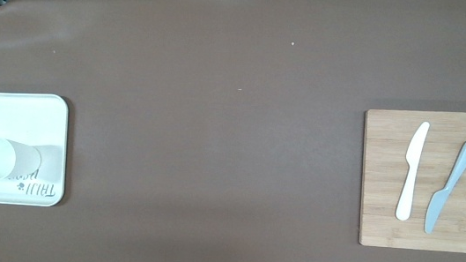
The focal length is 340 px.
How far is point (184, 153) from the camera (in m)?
0.646
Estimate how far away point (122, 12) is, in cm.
66.4
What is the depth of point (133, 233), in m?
0.655
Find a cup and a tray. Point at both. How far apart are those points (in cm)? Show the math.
Cup: pixel (1, 159), depth ≈ 60.0 cm
Tray: pixel (32, 119), depth ≈ 67.7 cm
Difference in the image plane ≈ 8.2 cm
Depth difference = 67.7 - 60.0 = 7.7 cm
Straight-line distance = sqrt(difference in the image plane^2 + depth difference^2) = sqrt(8.2^2 + 7.7^2) = 11.2 cm
